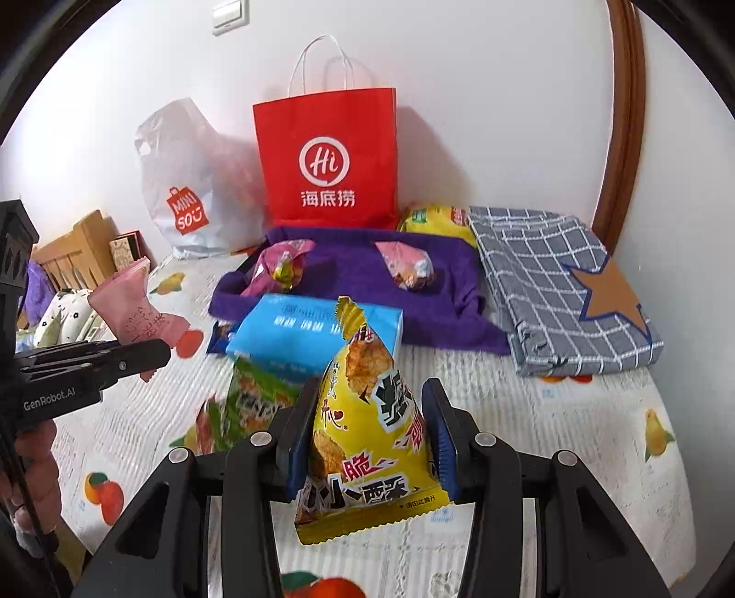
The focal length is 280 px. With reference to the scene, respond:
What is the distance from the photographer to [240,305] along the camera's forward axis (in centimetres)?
32.8

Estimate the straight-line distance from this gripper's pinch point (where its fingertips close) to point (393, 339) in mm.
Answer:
117

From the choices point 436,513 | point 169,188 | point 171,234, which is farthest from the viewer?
point 171,234

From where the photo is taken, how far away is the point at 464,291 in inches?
12.94

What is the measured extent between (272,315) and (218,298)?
130 mm

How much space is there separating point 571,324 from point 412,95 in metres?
0.453

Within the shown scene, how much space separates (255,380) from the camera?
0.198 m

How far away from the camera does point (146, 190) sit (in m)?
0.387

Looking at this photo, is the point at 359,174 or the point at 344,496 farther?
the point at 359,174

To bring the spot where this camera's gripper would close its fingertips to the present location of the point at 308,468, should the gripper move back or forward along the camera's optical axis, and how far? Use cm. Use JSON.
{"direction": "back", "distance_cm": 4.7}

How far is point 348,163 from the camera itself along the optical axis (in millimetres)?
394

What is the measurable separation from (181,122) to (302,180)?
0.822ft

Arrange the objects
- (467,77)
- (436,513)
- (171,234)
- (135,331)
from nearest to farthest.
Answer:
(135,331)
(436,513)
(467,77)
(171,234)

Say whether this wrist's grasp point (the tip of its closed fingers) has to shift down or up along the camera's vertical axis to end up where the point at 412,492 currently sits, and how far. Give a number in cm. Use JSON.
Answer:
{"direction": "down", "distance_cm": 2.3}

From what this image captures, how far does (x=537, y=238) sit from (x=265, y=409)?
18.93 inches

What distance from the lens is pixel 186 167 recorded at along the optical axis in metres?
0.353

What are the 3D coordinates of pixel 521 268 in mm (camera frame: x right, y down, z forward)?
(214, -64, 370)

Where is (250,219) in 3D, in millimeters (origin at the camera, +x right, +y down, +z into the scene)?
(-233, -175, 475)

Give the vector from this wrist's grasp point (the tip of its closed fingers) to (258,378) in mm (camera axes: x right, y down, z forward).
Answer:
(-90, 14, 72)

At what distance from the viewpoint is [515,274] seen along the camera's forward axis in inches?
13.12

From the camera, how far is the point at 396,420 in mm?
83

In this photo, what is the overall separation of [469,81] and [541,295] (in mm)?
393

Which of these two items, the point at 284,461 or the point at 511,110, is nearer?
the point at 284,461

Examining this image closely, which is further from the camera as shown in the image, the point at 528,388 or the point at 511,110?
the point at 511,110

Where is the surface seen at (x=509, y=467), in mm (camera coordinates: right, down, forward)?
(36, 42, 62)

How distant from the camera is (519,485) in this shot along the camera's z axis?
0.180 ft

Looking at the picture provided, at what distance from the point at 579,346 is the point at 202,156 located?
2.010ft
